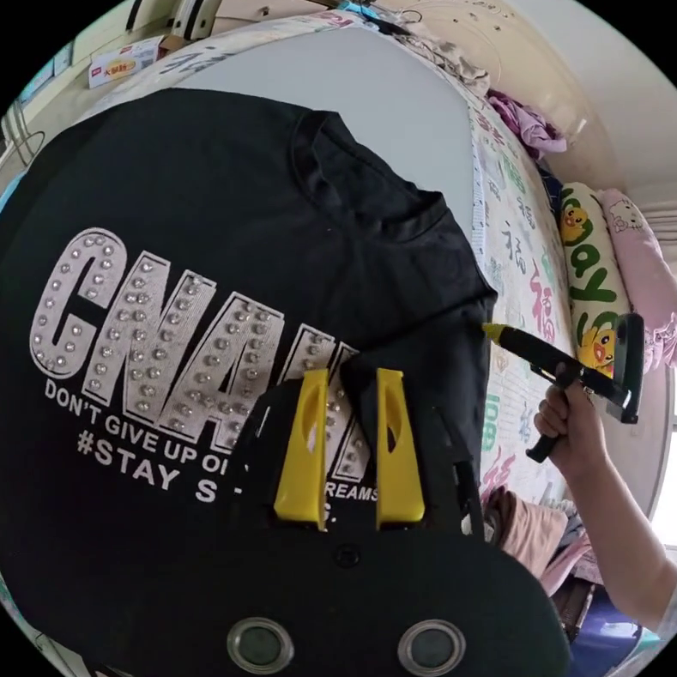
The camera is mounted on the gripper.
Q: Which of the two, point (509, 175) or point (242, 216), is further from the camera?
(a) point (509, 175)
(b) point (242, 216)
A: (a) point (509, 175)
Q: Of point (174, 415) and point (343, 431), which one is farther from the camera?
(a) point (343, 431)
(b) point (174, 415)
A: (a) point (343, 431)
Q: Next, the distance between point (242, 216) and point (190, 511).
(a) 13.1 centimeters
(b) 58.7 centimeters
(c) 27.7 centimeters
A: (c) 27.7 centimeters
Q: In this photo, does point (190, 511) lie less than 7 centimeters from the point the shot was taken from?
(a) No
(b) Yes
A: (a) No
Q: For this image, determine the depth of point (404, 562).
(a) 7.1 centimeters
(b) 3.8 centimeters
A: (b) 3.8 centimeters
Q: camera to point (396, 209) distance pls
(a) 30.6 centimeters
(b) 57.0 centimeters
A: (a) 30.6 centimeters
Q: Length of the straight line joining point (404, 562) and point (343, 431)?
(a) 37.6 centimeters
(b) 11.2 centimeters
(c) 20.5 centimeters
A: (c) 20.5 centimeters
